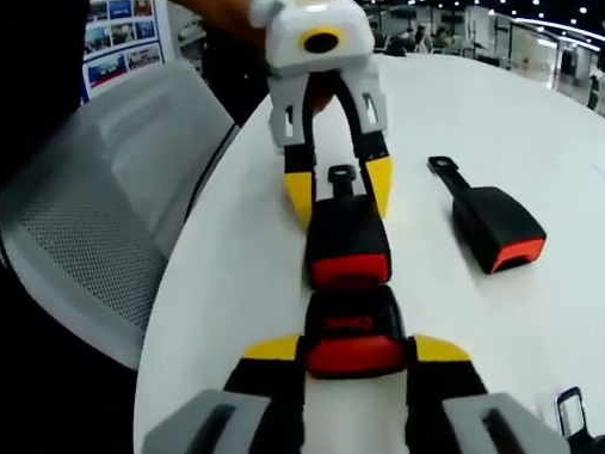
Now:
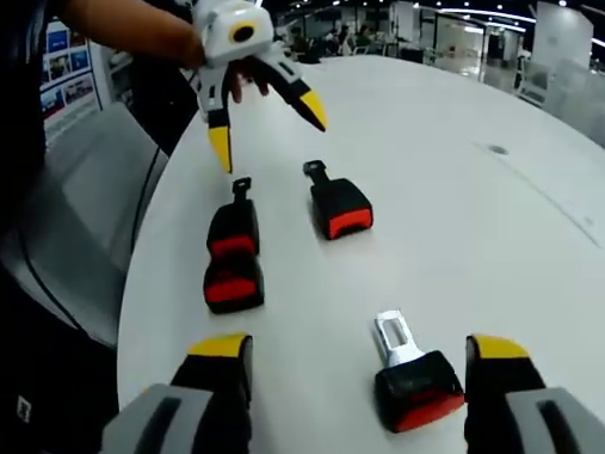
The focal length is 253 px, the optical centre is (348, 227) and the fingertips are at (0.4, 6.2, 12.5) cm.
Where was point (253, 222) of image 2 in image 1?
[381, 236]
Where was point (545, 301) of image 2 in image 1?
out of view
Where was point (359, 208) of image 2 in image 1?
[534, 237]
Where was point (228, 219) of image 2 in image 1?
[335, 225]
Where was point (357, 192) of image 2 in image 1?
[525, 213]
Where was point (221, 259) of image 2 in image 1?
[334, 289]
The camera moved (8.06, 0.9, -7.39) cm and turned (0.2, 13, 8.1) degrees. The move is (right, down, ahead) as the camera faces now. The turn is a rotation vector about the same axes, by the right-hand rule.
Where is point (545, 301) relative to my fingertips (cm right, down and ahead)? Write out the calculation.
Match in image 1: out of view, so can't triangulate
Estimated depth ~ 17.9 cm
Right of the camera ~ 18.8 cm
Down from the camera ~ 7.1 cm
Offset = (right, down, depth) - fingertips = (18.8, 7.1, 17.9) - (0.4, 6.2, 12.5) = (18.4, 0.9, 5.4) cm
Between the fingers? no
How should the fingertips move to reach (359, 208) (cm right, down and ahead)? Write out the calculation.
Match in image 1: (534, 237)
Lens distortion: too large to triangulate
Estimated depth ~ 23.6 cm
Right of the camera = (x - centre x) * depth / focal length = (359 - 348) * 23.6 / 253 = 1.0 cm
Down from the camera = (y - centre y) * depth / focal length = (208 - 227) * 23.6 / 253 = -1.8 cm
Offset = (right, down, depth) - fingertips = (1.0, -1.8, 23.6) - (0.4, 6.2, 12.5) = (0.6, -8.0, 11.1) cm
Between the fingers? no
